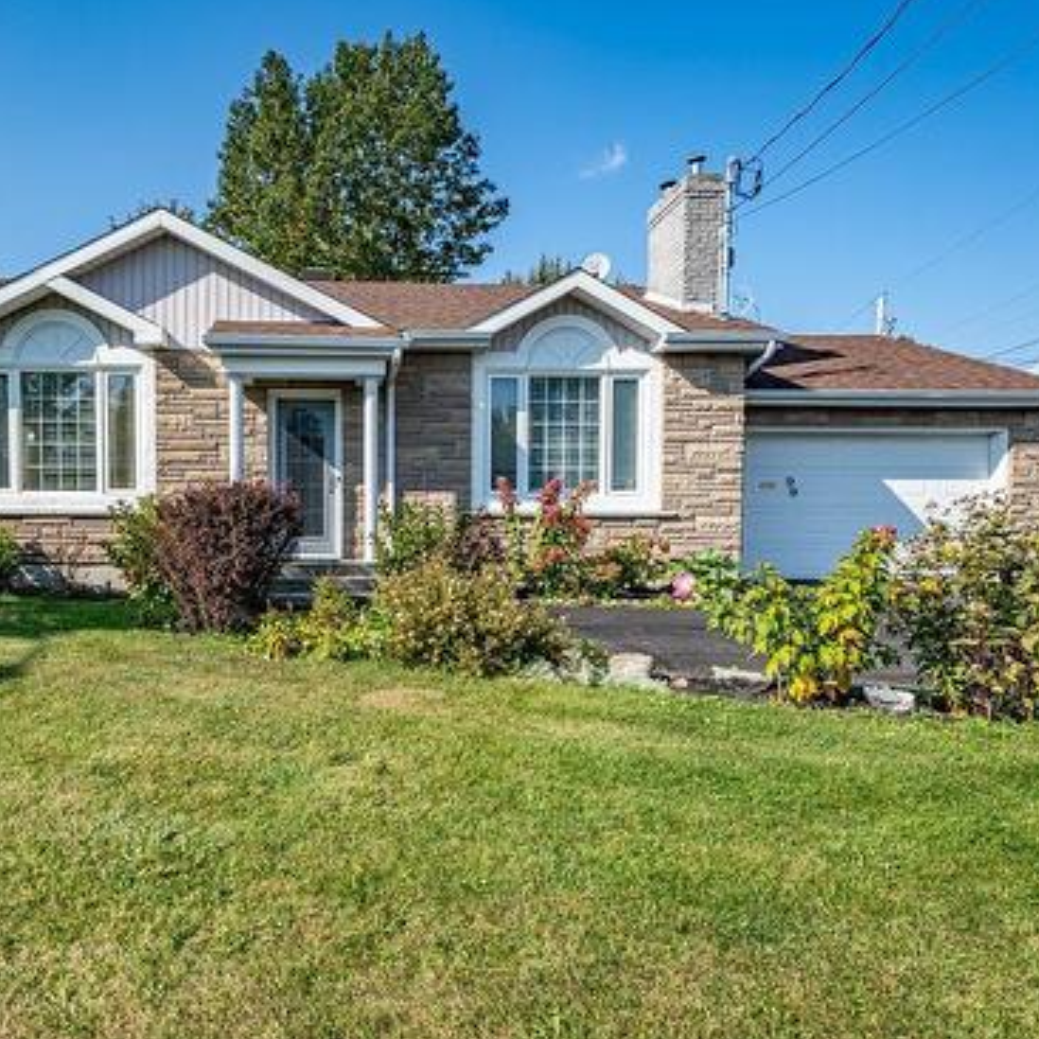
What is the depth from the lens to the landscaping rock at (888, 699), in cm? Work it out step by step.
Edge pixels: (862, 692), (916, 706)
Physical size parallel to the image plane ≈ 39.7 cm
Apparent size = √((916 - 862)² + (706 - 692)²) = 56 px
Focal length ≈ 820 px
Depth = focal length · physical size / apparent size = 820 · 39.7 / 56 = 581.3 cm
